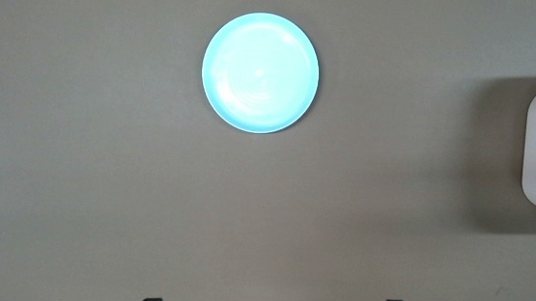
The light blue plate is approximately 0.183 m in width.
